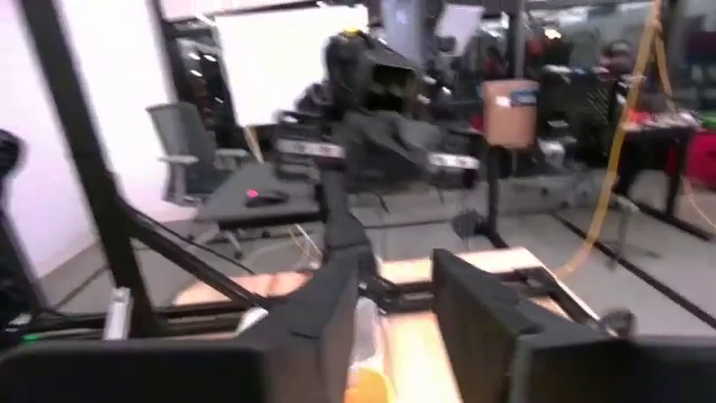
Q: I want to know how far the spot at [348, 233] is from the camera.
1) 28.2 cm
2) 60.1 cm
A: 2
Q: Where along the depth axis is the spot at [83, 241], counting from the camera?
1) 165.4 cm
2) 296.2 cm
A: 2
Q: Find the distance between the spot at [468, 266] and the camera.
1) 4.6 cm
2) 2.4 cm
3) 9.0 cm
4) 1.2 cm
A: 3
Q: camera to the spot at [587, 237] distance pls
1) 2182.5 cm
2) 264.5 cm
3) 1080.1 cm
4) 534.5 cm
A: 2
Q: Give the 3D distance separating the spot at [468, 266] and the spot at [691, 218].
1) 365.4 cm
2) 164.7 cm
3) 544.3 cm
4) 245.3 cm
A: 1
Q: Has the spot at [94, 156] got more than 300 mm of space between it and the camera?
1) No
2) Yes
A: 2
